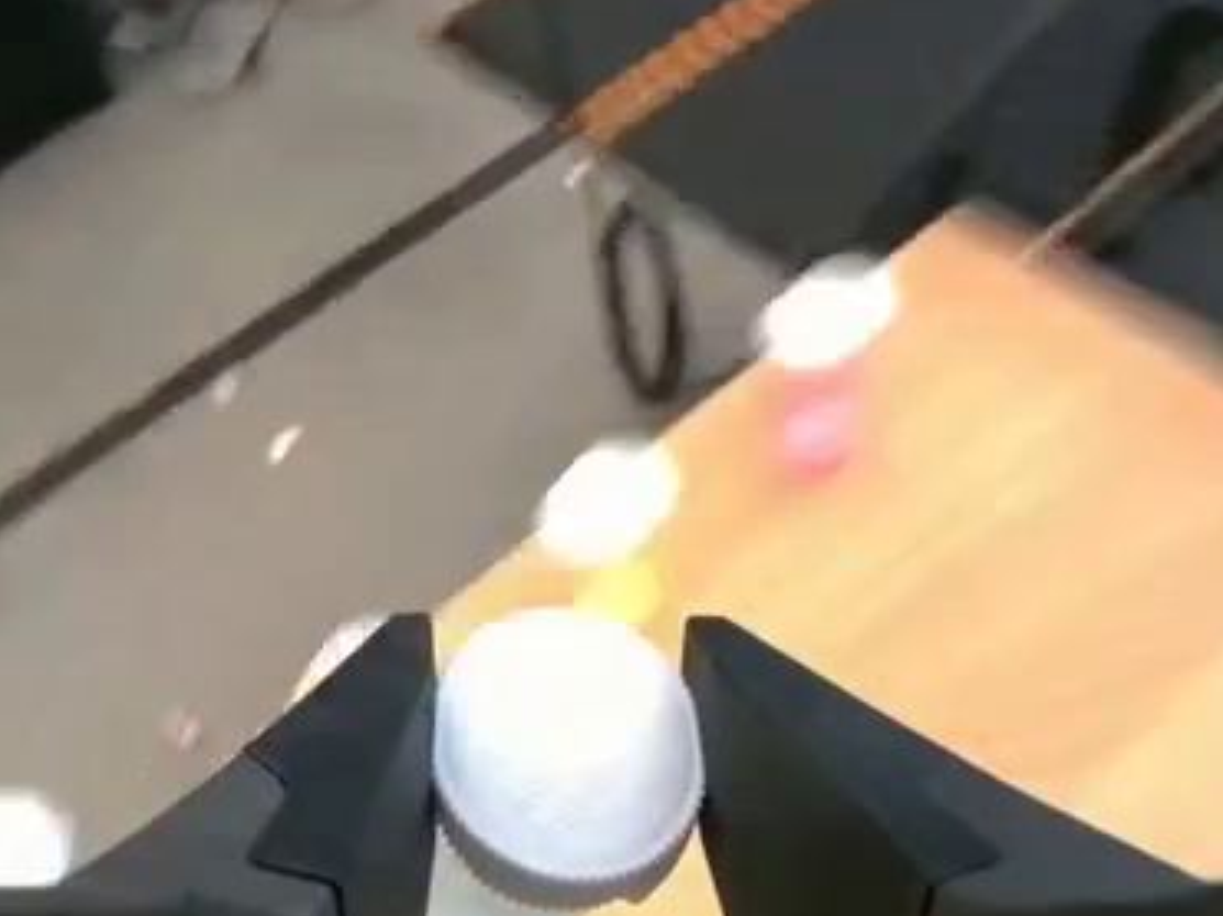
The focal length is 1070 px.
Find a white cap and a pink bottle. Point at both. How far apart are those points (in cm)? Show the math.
White cap: pixel (568, 743), depth ≈ 9.1 cm
Pink bottle: pixel (832, 314), depth ≈ 27.3 cm
Gap in the image plane ≈ 10.6 cm
Depth gap = 27.3 − 9.1 = 18.2 cm
Distance = √(gap in the image plane² + depth gap²) = √(10.6² + 18.2²) = 21.1 cm
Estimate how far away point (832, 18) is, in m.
1.96
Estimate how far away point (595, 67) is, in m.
2.03
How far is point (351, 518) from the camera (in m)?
1.59
